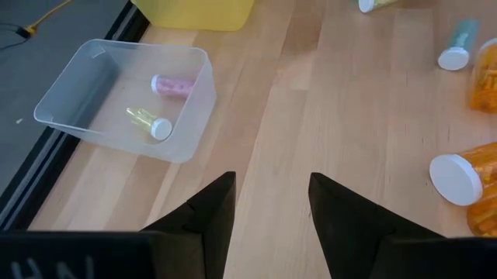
Input: Between the pink vial and the white cap near x=456, y=180, which would min() with key set to pixel x return, the white cap near x=456, y=180 or the pink vial?
Output: The pink vial.
Input: If you traced a finger across the picture starting from its left side, would it hit the white cap near x=456, y=180 after the pink vial?
Output: Yes.
Input: Suppose both were swapped for identical balls at the same spots. Which ball would appear larger, the white cap near x=456, y=180 or the pink vial?
Output: The white cap.
Input: In a camera coordinate system whose z axis points into the scene, would the pink vial sit at a lower z than the white cap near x=456, y=180?
Output: No.
